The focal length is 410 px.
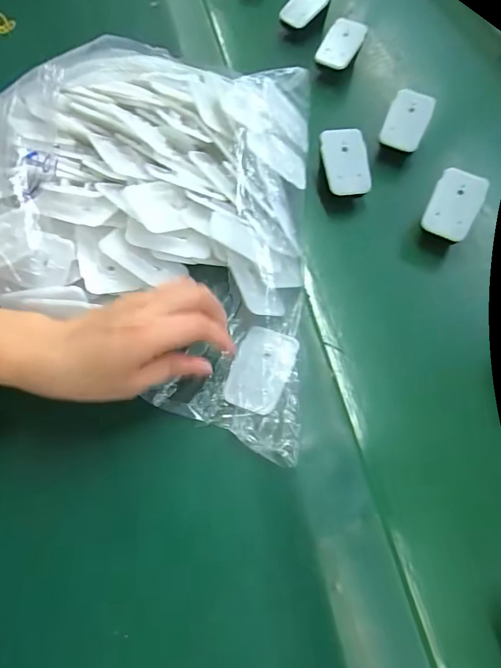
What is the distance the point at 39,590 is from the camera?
0.836 ft

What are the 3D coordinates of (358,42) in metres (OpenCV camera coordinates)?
(0.121, -0.328, 0.463)

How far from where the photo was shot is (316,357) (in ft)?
1.09

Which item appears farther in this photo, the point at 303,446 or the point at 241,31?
the point at 241,31

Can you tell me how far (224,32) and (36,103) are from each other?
48.1 centimetres

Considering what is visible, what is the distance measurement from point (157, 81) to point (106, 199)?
12.2cm

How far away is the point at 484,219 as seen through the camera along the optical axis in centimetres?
39.4

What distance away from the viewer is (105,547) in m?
0.27

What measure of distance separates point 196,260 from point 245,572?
0.773 feet

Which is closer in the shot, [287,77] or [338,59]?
[287,77]

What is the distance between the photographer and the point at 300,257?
367 millimetres

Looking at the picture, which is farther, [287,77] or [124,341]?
[287,77]

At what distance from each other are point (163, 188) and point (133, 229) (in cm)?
4.2

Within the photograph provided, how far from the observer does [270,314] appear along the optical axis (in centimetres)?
34.3

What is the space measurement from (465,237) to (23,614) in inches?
17.12

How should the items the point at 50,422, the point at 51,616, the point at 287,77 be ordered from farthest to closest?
1. the point at 287,77
2. the point at 50,422
3. the point at 51,616

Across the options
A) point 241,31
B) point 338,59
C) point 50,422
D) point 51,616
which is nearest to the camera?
point 51,616

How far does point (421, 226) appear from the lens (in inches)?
14.93

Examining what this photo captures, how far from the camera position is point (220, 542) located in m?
0.28

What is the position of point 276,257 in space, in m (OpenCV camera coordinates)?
(0.022, -0.064, 0.347)

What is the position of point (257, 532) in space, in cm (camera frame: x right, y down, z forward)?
(0.5, 13.9, 28.8)

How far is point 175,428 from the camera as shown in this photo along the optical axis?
30.6cm

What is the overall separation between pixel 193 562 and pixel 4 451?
152 millimetres
